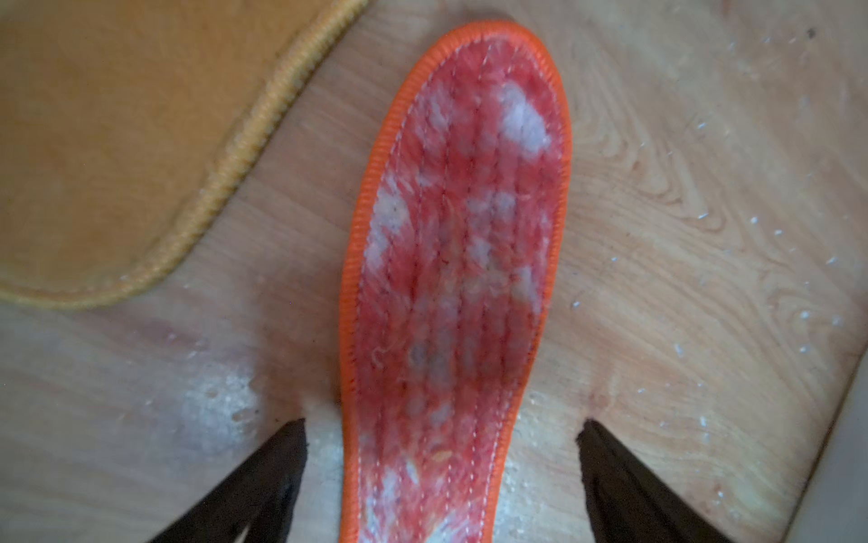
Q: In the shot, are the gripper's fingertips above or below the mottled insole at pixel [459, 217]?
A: below
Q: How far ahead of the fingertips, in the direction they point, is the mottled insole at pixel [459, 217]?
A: approx. 3.1 centimeters
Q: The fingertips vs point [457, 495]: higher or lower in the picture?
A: higher
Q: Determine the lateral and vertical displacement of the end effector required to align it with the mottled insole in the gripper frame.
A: right 0.7 centimeters; up 5.6 centimeters
